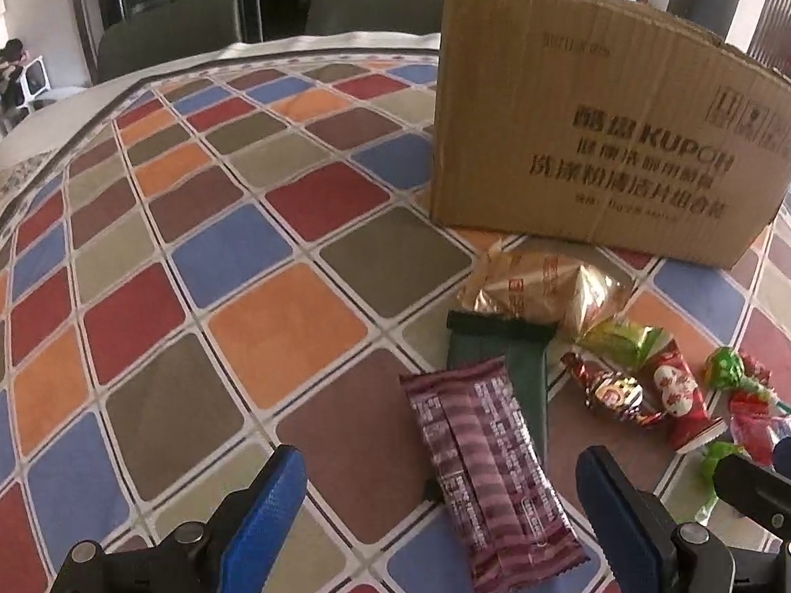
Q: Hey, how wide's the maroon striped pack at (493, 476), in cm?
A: 4.0
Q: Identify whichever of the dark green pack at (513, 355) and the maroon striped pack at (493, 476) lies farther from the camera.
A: dark green pack
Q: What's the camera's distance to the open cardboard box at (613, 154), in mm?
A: 190
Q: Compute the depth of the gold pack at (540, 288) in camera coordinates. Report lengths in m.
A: 0.185
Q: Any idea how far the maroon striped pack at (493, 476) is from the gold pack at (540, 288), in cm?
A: 8.7
